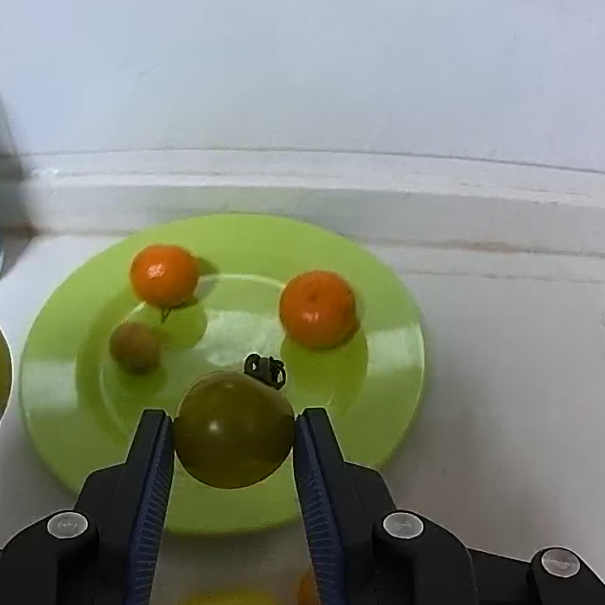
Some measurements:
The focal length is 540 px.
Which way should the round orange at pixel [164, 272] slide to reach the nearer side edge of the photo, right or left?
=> left
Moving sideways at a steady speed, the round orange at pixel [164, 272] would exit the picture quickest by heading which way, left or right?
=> left
